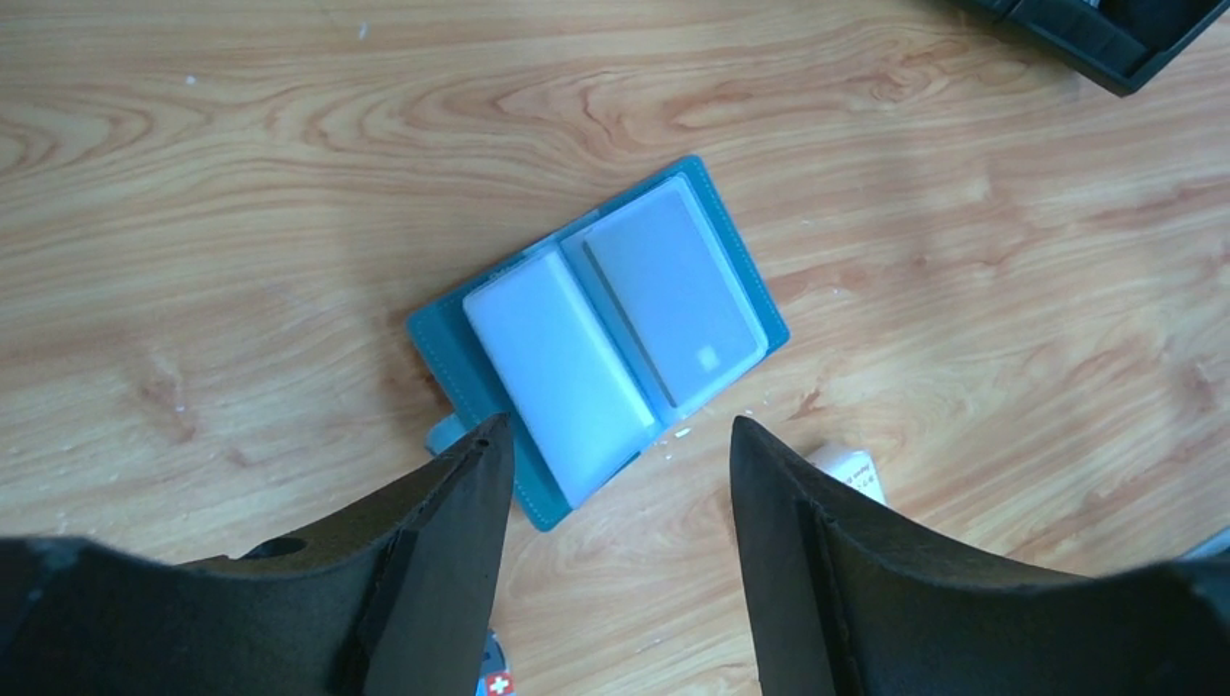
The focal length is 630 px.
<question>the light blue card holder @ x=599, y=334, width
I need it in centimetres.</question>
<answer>About 10.1 cm.</answer>
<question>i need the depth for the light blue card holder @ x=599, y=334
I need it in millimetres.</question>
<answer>About 272 mm.</answer>
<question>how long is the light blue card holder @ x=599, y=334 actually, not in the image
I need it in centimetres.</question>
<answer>About 17.2 cm.</answer>
